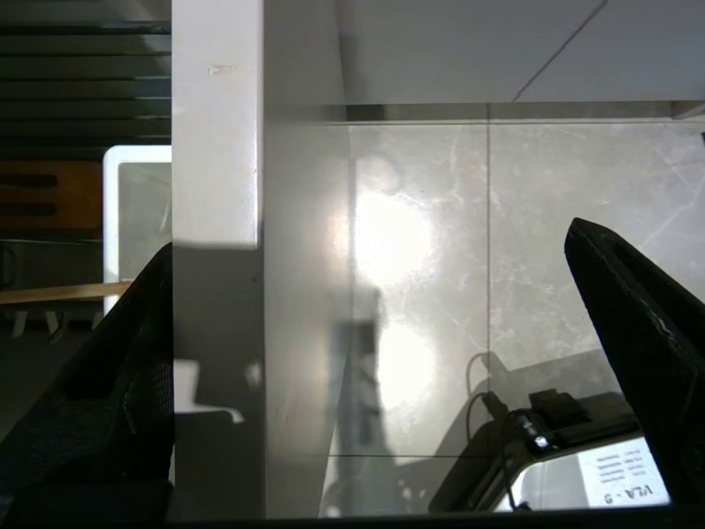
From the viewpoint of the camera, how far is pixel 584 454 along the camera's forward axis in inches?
23.79

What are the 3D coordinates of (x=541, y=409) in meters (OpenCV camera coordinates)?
(0.330, 0.255, 0.830)

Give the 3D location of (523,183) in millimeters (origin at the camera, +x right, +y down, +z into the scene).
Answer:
(303, -144, 854)

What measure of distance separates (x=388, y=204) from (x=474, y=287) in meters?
0.216

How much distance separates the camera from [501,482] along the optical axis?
646 mm

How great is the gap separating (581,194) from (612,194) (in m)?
0.054

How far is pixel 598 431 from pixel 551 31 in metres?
0.513

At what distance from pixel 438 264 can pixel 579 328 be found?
280 mm

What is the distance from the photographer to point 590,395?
858mm

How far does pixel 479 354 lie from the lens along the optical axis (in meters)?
0.863

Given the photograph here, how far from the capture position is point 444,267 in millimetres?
864

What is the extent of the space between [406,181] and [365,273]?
0.599ft

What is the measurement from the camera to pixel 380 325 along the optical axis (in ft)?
2.846

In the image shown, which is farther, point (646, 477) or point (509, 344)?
point (509, 344)

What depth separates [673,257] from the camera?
84.7 centimetres

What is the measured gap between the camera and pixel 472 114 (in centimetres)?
85.5

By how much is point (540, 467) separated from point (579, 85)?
53.5 centimetres

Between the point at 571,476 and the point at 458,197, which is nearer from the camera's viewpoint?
the point at 571,476

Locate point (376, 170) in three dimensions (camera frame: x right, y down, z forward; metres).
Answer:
(0.040, -0.167, 0.861)

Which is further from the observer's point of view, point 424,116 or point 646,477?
point 424,116

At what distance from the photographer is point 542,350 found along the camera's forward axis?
33.80 inches
